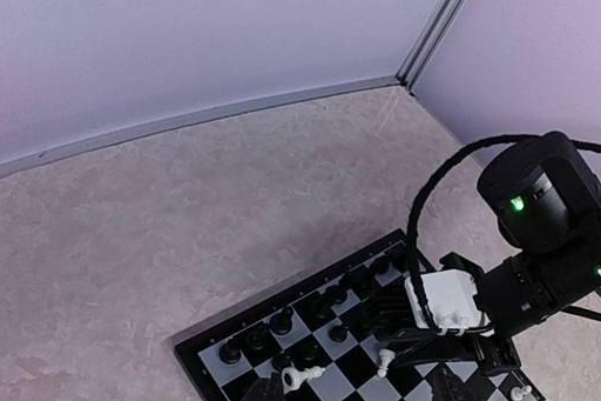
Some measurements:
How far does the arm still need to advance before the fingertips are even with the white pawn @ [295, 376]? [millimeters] 141 mm.
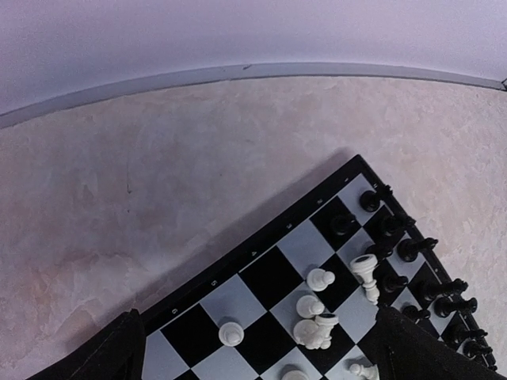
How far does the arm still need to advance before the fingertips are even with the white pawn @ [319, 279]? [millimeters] 68 mm.
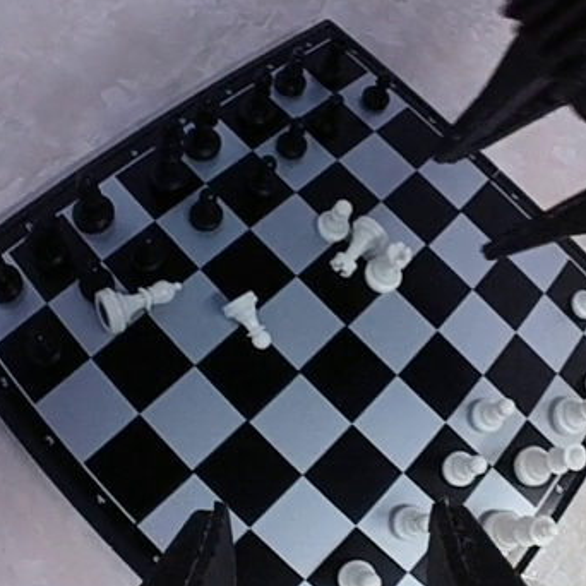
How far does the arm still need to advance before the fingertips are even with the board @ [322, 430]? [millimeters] 125 mm.
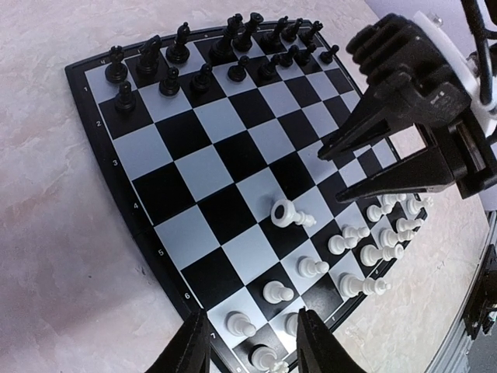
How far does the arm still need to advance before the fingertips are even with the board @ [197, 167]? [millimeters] 110 mm.
